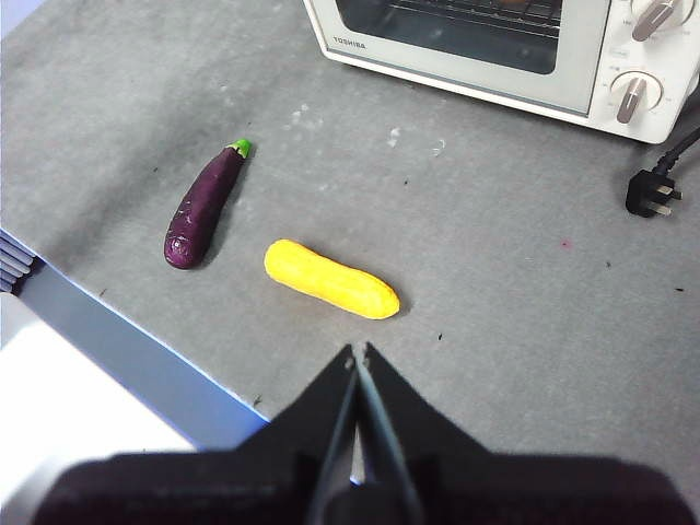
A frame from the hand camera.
(1) The oven @ (513, 43) — depth?
Solution: Maybe 412 mm.
(2) The eggplant @ (202, 205) — depth?
Solution: Maybe 486 mm.
(3) The corn cob @ (330, 280) — depth?
Solution: Maybe 412 mm.
(4) The spot at (632, 88) — depth?
Solution: Maybe 366 mm.
(5) The spot at (617, 387) — depth?
Solution: Maybe 354 mm.
